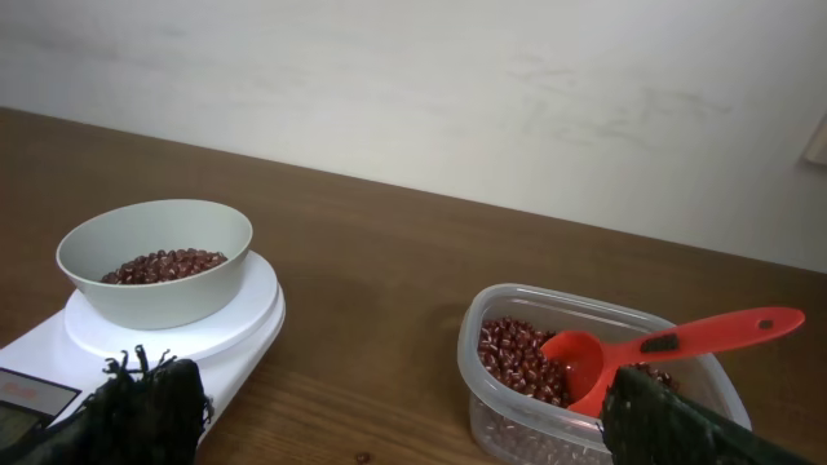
* **required lateral move for the bowl at x=162, y=225:** Left.
* **end effector tip to the red scoop distance:** 18 cm.
* **the bowl at x=162, y=225 distance to camera:** 34 cm.
* **camera depth of the scale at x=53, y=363:** 27 cm.
* **the scale left-right relation to gripper:** Left.
